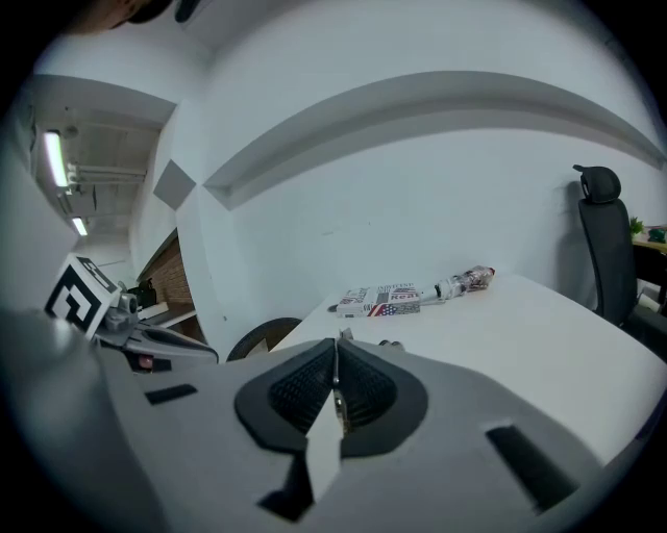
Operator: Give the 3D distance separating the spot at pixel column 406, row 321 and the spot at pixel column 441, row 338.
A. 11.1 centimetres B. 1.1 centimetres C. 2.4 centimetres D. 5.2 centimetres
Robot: A. 11.1 centimetres
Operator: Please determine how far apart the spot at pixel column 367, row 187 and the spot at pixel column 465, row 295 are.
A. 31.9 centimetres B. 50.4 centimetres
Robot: B. 50.4 centimetres
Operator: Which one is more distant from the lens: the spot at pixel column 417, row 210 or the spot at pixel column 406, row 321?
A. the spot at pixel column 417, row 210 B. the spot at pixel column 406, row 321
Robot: A. the spot at pixel column 417, row 210
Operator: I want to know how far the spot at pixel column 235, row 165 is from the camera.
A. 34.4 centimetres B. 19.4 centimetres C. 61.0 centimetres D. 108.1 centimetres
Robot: C. 61.0 centimetres
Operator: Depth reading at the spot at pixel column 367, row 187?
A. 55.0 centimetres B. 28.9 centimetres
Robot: A. 55.0 centimetres
